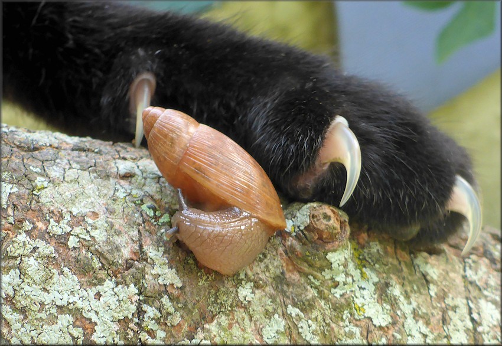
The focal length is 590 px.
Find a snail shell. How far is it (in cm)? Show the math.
Position in the image: (214, 189)
Endpoints: (158, 107), (255, 255)
Apparent size = sqrt((255 - 158)^2 + (255 - 107)^2) = 177 px
Real size: about 3.9 cm
Depth = focal length * real size / apparent size = 590 * 3.9 / 177 = 13.0 cm
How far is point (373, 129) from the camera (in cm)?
14.2
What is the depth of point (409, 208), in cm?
14.4
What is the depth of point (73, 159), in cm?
14.4
